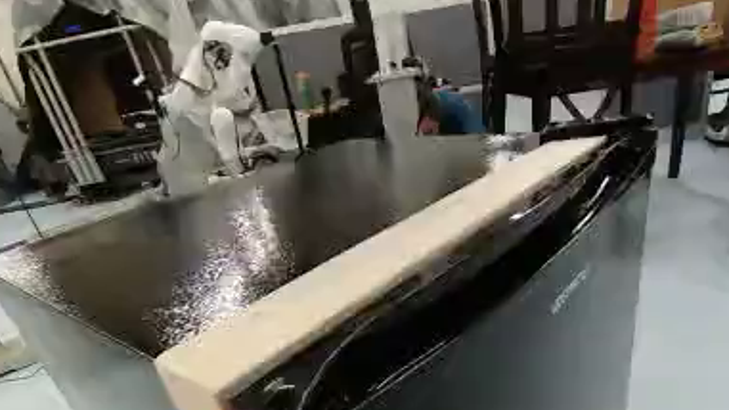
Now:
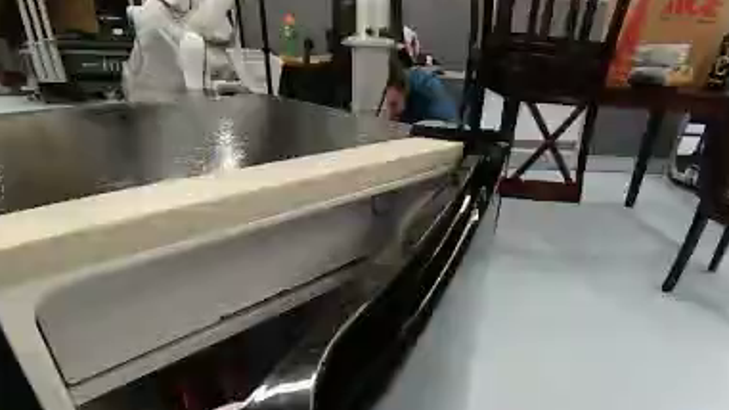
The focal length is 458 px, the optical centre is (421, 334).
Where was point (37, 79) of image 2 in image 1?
[77, 184]
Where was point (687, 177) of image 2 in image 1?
[727, 134]
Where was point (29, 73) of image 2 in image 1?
[70, 180]
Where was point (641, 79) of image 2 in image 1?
[670, 45]
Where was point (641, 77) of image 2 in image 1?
[670, 44]
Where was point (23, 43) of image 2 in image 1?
[60, 153]
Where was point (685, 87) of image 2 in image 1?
[718, 43]
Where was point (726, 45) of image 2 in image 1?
out of view
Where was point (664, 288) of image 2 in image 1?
out of view
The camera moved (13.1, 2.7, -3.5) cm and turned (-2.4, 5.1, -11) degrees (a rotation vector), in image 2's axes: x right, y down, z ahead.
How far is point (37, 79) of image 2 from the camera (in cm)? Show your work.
In image 1: (77, 184)
Lens distortion: too large to triangulate
Depth ≈ 445.5 cm
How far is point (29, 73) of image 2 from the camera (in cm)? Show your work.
In image 1: (70, 180)
Lens distortion: too large to triangulate
Depth ≈ 465.0 cm
